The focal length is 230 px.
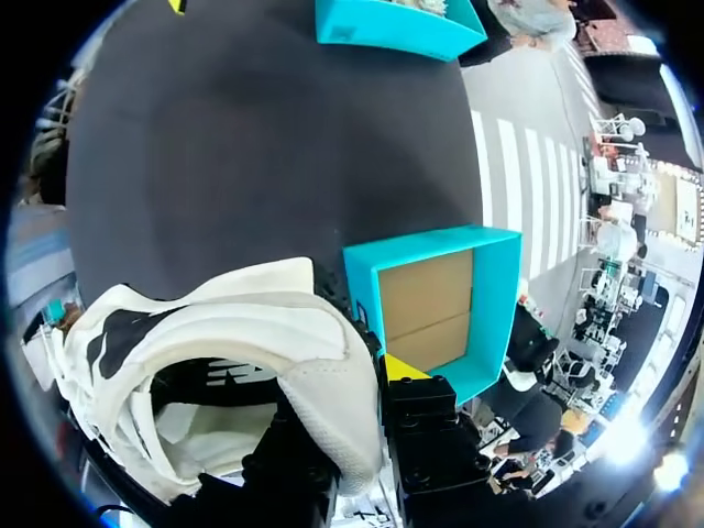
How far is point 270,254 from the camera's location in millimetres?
357

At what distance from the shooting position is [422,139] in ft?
1.27

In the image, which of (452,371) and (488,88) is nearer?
(452,371)

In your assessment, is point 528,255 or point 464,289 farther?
point 528,255

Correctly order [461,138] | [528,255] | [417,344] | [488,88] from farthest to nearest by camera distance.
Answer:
[528,255]
[488,88]
[417,344]
[461,138]

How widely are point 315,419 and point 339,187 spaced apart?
35.8 centimetres

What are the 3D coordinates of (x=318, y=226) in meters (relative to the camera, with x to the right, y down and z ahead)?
(-0.081, -0.074, 0.372)

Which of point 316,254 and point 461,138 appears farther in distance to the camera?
point 461,138

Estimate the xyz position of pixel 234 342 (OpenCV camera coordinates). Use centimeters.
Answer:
(-4.8, 2.6, 7.1)

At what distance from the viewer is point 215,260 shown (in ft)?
1.07

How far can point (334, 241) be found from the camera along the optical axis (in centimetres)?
38.8

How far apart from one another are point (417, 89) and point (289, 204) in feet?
1.12

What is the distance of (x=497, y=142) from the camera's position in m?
1.36

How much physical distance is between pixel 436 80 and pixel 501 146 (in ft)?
4.79

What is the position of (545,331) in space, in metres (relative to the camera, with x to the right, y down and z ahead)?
(1.067, 0.366, 1.056)

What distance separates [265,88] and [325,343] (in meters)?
0.41

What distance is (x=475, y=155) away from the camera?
17.18 inches

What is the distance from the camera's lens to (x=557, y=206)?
1842 millimetres

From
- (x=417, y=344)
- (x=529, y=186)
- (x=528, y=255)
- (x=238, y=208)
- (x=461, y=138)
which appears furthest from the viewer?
(x=528, y=255)

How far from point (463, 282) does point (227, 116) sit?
0.58 meters

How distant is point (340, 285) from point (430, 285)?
0.19 meters

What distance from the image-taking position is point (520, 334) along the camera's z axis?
104.6cm

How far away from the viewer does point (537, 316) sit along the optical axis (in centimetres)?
109.3
